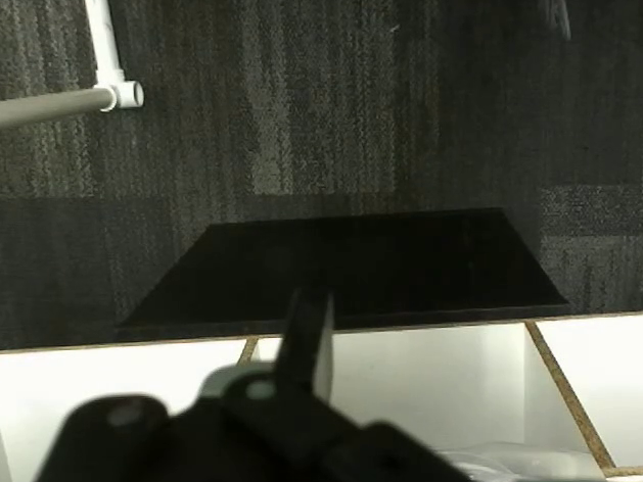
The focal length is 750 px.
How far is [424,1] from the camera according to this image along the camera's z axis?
1178 millimetres

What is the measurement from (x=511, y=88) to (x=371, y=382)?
611mm

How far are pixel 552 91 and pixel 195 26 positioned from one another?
0.579 metres

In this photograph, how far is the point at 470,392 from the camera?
31.92 inches

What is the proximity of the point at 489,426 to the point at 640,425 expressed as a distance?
0.564 feet

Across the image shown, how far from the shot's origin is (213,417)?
114mm

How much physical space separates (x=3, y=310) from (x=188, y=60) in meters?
0.554

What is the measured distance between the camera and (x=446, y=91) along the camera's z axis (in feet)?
3.969

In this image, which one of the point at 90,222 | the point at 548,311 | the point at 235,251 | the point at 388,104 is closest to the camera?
the point at 548,311

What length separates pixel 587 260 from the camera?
4.153 ft

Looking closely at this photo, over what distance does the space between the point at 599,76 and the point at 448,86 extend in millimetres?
246

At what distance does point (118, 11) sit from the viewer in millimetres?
1222

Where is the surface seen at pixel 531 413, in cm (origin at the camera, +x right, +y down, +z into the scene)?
(22.0, 18.1, 76.5)

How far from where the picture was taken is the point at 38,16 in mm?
1235

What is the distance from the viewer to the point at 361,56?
1.207 m

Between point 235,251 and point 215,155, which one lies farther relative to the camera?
point 215,155

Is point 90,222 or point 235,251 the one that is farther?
point 90,222

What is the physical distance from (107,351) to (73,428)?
0.757 meters

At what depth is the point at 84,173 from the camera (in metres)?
1.295

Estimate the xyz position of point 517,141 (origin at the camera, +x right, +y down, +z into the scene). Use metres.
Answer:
(0.325, -0.165, 1.221)

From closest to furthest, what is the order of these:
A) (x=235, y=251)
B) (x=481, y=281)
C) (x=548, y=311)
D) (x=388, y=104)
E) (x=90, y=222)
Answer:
(x=548, y=311)
(x=481, y=281)
(x=235, y=251)
(x=388, y=104)
(x=90, y=222)

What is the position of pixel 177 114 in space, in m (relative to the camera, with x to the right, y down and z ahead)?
(-0.231, -0.205, 1.256)

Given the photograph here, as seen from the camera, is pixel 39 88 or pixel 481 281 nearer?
pixel 481 281
